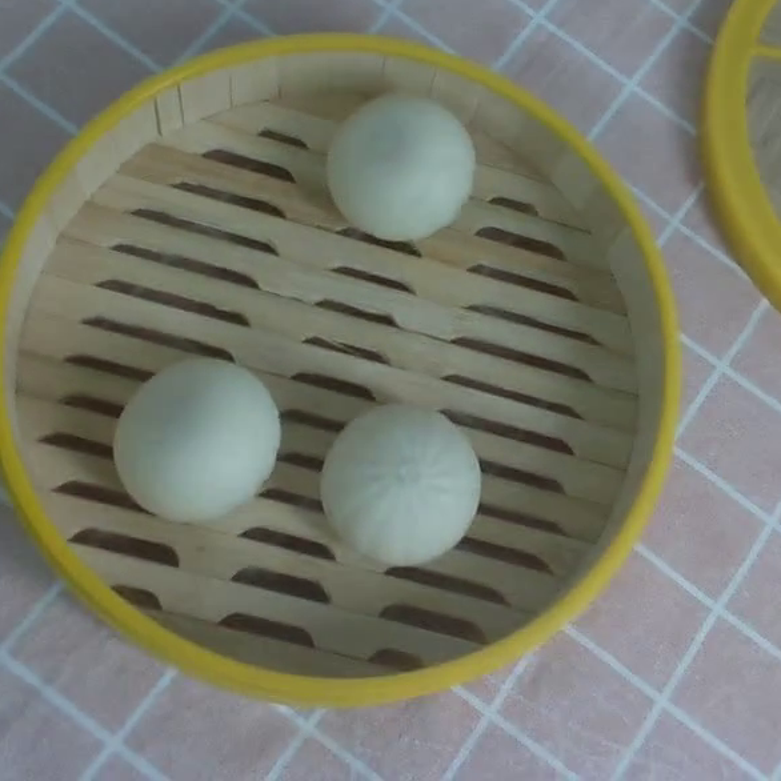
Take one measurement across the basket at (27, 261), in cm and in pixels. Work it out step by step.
True size ≈ 21.7 cm
Opposite edges: (330, 33), (330, 707)
Size in the image = 707 - 33 = 674 px
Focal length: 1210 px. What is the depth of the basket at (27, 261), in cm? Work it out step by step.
Depth = focal length * true size / size in the image = 1210 * 21.7 / 674 = 39.0 cm
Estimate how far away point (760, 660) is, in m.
0.438
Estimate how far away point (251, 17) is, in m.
0.477
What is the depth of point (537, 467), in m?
0.414
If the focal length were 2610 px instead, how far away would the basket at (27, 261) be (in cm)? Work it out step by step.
Depth = focal length * true size / size in the image = 2610 * 21.7 / 674 = 84.0 cm
